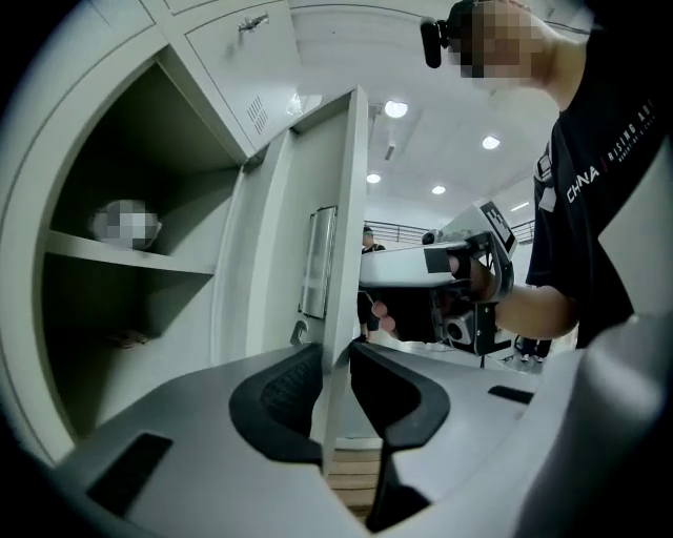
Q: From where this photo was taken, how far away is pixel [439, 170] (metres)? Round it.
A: 4.40 metres.
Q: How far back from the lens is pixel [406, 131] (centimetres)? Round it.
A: Roughly 344 centimetres from the viewpoint.
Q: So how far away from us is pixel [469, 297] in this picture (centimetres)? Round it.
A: Looks like 12 centimetres.
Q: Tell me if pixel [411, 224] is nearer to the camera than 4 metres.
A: no
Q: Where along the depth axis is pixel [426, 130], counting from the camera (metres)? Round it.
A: Its depth is about 3.17 metres.
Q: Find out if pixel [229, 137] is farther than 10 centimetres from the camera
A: yes
